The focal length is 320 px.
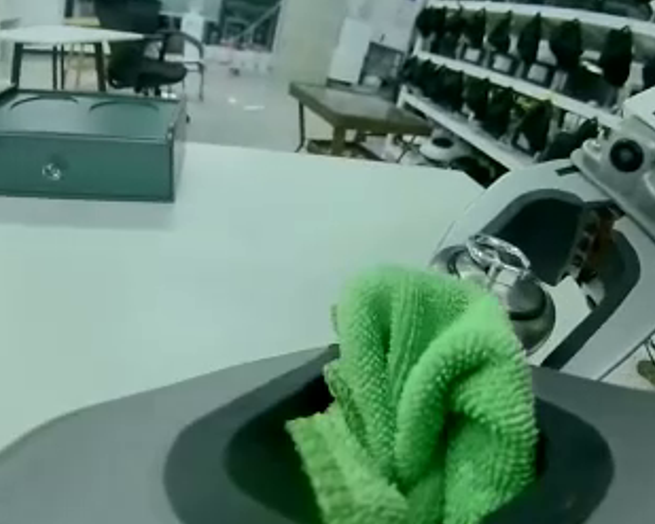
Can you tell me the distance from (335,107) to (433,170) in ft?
3.002

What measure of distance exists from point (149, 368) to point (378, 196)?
35.4 cm

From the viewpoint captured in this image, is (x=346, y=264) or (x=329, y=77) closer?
(x=346, y=264)

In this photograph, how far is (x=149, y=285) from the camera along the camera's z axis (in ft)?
0.805

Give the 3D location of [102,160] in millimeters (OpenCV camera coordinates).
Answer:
(-223, -88, 279)

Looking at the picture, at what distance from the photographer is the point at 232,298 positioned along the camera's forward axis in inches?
10.12

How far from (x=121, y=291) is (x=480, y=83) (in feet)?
6.307

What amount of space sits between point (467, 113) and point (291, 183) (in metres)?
1.844

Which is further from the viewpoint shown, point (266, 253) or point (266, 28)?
point (266, 28)

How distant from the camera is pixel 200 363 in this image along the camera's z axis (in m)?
0.209

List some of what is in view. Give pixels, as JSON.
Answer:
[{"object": "cloth", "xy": [431, 389]}]

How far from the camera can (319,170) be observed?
0.474 metres

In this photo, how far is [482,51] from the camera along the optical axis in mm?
1590

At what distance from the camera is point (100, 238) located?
0.266 metres

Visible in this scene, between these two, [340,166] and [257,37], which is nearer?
[340,166]

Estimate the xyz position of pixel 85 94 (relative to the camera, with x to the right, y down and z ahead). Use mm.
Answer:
(-321, -194, 335)

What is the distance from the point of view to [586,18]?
86.0cm

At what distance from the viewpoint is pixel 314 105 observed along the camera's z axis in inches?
54.06
